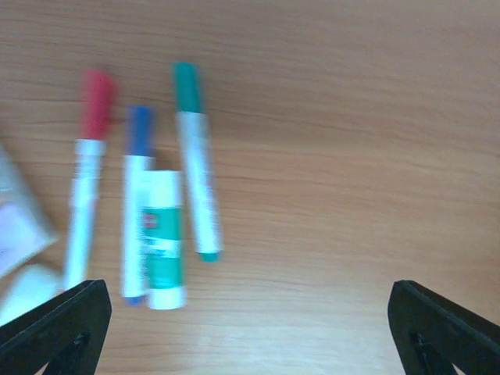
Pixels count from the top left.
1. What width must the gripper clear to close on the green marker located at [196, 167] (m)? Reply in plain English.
The estimated width of the green marker located at [196, 167] is 0.018 metres.
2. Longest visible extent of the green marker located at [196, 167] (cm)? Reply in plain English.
The longest visible dimension of the green marker located at [196, 167] is 12.6 centimetres.
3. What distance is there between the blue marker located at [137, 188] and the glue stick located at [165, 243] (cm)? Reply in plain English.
Straight-line distance, the blue marker located at [137, 188] to the glue stick located at [165, 243]: 3.8 centimetres.
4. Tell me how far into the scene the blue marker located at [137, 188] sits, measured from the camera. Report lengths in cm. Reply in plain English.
The camera is separated from the blue marker located at [137, 188] by 18.7 centimetres.
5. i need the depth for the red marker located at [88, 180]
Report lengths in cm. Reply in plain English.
In this image, the depth of the red marker located at [88, 180] is roughly 18.7 centimetres.
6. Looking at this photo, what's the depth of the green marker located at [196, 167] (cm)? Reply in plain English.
The camera sees the green marker located at [196, 167] at a depth of 18.9 centimetres.
